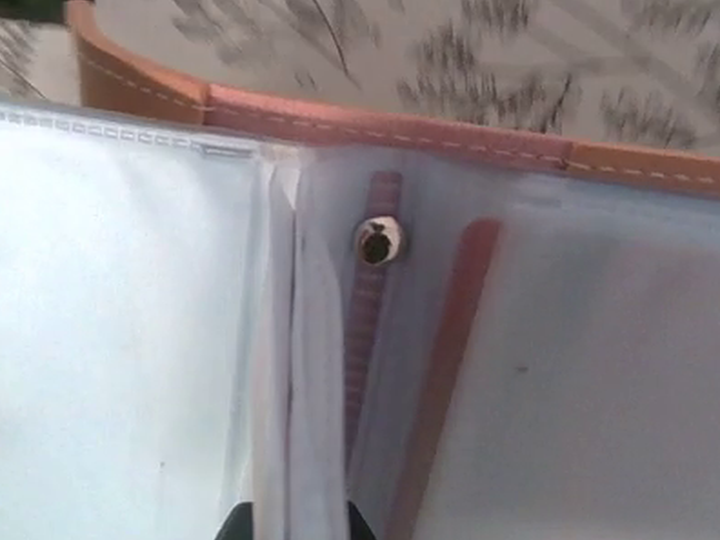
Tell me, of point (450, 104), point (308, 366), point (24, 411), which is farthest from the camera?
point (450, 104)

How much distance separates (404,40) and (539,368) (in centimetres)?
8.9

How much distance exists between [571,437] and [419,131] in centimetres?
4.9

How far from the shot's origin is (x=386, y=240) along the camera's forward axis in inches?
4.40

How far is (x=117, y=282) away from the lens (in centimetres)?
9.9

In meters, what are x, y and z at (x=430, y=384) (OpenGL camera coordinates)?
(0.010, -0.017, -0.117)

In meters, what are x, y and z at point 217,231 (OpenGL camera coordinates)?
(-0.017, 0.005, -0.093)

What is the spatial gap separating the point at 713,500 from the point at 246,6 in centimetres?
14.6

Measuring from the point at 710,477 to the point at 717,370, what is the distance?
1.6cm

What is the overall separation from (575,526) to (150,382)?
66 mm

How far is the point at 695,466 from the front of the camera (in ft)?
0.369

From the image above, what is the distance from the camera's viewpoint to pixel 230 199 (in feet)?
0.298

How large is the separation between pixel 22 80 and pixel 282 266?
17.7cm

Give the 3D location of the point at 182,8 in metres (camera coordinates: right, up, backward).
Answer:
(-0.047, 0.068, -0.199)

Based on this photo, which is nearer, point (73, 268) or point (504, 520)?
point (73, 268)

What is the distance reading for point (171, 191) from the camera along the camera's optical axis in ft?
0.305

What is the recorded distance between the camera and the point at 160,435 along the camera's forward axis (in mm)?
105

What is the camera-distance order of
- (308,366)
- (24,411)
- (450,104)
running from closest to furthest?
1. (308,366)
2. (24,411)
3. (450,104)

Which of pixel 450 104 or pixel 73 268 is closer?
pixel 73 268

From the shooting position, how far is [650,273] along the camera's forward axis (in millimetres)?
106

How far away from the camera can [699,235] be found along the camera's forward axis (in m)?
0.103

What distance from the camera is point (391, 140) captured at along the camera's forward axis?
112mm
